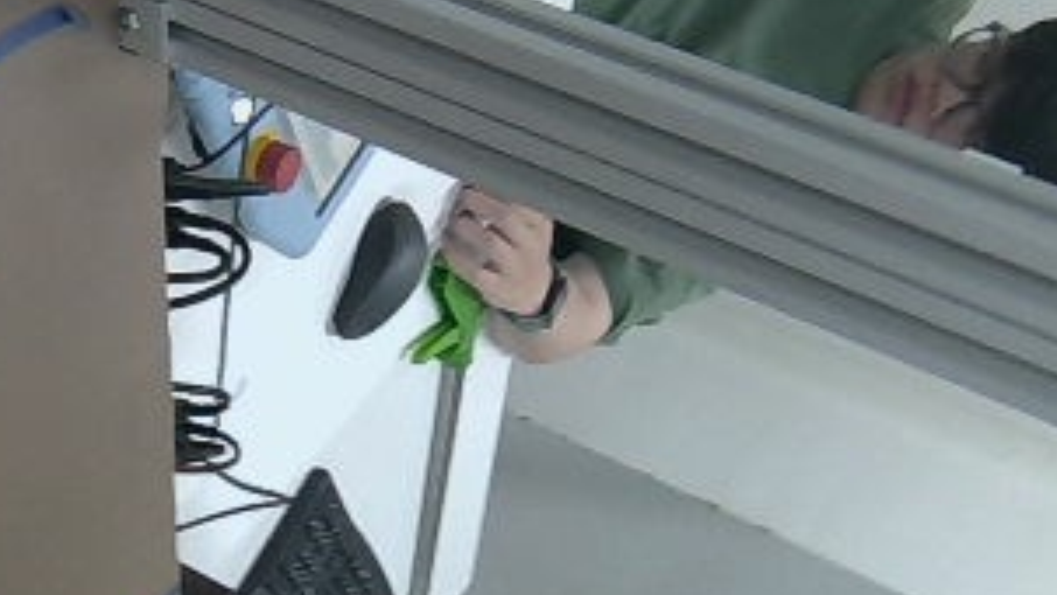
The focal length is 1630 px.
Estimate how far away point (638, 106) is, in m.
0.508
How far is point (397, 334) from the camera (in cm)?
141.8
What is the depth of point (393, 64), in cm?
54.0
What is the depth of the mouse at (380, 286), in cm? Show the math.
Physical size ≈ 10.7 cm
Opposite edges: (363, 333), (409, 208)
Size in the image = √((409 - 363)² + (333 - 208)²) = 133 px
Depth = focal length × physical size / size in the image = 1630 × 10.7 / 133 = 131.1 cm
